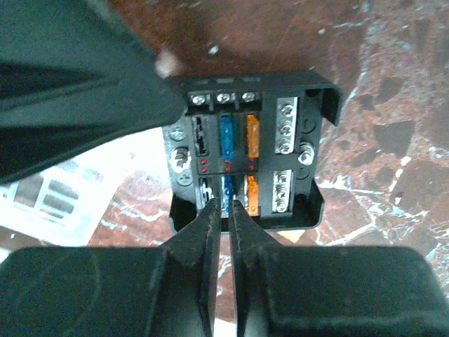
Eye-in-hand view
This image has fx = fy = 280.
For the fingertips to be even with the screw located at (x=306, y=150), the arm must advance 1.7 cm.
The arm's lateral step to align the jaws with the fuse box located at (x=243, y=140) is 1.4 cm right.
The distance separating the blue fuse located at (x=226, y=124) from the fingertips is 4.5 cm.
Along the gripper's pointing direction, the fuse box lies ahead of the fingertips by 1.7 cm.
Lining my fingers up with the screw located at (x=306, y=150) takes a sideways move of 4.7 cm right.
